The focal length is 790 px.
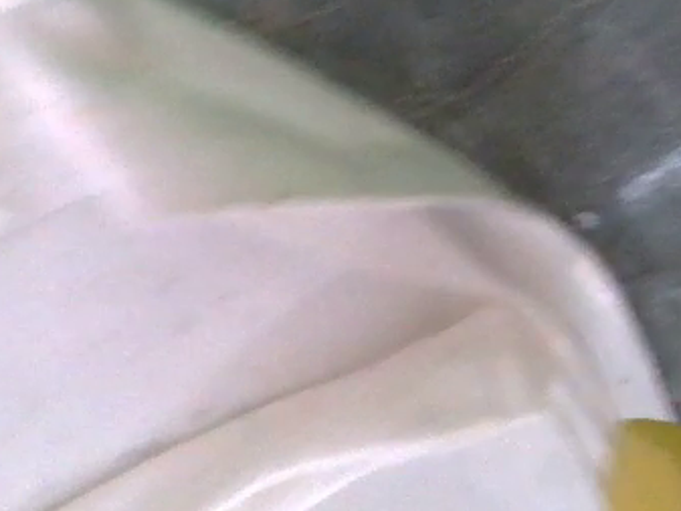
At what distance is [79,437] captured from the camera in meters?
0.200

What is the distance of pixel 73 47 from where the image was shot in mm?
147

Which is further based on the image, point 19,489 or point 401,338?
point 19,489

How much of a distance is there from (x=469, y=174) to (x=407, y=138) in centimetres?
1.5

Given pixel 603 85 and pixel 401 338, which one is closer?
pixel 603 85

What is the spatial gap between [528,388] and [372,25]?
86mm

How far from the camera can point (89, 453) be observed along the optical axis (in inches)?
7.97

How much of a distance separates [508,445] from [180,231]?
0.088m

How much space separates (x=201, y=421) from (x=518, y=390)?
74 millimetres

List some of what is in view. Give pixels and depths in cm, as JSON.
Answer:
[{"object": "shirt", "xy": [237, 310], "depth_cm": 17.7}]

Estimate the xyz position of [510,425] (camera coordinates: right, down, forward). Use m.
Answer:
(0.037, 0.037, 0.182)

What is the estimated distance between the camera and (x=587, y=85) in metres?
0.147

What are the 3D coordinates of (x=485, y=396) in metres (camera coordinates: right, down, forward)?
(0.031, 0.030, 0.177)

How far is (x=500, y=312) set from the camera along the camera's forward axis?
172 mm

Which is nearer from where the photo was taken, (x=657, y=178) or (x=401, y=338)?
(x=657, y=178)

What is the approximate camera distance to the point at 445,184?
15.2 centimetres

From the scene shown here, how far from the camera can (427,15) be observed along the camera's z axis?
0.143m

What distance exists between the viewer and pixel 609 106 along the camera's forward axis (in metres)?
0.149
